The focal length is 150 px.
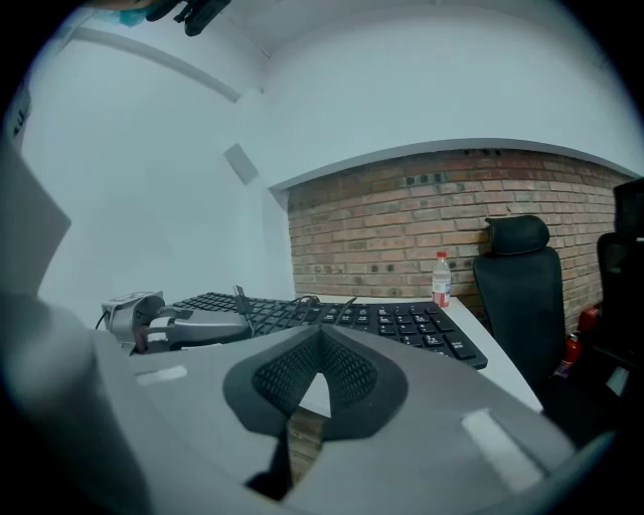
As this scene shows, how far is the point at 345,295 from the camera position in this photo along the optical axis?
32.90 inches

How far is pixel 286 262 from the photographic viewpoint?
95.3 cm

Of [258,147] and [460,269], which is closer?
[460,269]

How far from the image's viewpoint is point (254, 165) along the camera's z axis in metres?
0.780

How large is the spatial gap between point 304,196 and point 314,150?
0.962 feet

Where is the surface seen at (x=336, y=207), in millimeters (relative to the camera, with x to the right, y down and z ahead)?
(77, -268, 831)

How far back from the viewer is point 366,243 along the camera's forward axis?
2.521 ft

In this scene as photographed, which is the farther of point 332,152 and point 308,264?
point 308,264

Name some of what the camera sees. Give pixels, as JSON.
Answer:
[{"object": "keyboard", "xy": [403, 322]}]

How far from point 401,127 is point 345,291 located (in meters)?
0.858

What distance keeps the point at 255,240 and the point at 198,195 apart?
387 mm

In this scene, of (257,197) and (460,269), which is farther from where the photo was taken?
(257,197)

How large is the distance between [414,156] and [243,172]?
0.965 meters

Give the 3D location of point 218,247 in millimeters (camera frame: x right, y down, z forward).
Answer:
(-544, -39, 708)

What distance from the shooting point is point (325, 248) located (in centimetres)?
87.5

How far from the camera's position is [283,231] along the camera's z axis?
945mm

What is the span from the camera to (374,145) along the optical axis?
22.29 inches

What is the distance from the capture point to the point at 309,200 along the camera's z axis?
2.968 ft
